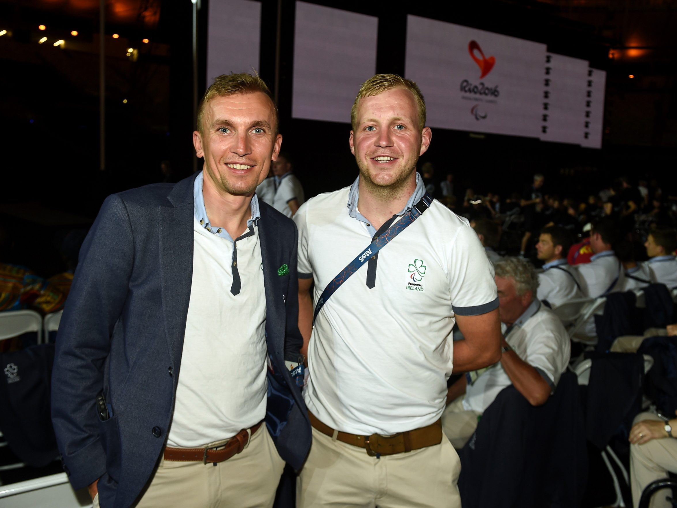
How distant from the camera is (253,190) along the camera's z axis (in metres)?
1.43

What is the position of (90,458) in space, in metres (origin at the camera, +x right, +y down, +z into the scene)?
(-0.58, 0.48, 1.22)

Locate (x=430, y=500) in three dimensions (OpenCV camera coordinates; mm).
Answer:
(269, 721, 1546)

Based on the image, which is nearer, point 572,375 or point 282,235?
point 282,235

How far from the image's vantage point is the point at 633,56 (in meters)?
19.4

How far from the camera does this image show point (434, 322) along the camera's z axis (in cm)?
152

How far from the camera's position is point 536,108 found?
35.0ft

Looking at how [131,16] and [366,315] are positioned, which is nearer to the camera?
[366,315]

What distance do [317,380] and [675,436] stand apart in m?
1.68

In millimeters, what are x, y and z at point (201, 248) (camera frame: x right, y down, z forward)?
(-356, -15, 1360)

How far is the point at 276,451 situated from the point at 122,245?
0.76 metres

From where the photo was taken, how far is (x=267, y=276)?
1.43 meters

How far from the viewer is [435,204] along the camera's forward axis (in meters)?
1.59

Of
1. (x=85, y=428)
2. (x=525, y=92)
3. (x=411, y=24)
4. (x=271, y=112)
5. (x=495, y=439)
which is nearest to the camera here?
(x=85, y=428)

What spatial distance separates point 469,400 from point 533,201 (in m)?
8.06

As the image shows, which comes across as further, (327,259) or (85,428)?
(327,259)

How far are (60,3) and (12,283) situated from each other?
5.38 metres

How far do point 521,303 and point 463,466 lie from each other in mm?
791

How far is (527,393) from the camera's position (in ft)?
6.74

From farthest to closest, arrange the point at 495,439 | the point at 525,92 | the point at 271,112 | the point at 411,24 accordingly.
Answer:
the point at 525,92 > the point at 411,24 > the point at 495,439 > the point at 271,112

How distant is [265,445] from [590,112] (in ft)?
40.7

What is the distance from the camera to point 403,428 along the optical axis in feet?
4.94

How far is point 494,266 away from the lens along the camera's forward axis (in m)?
2.65
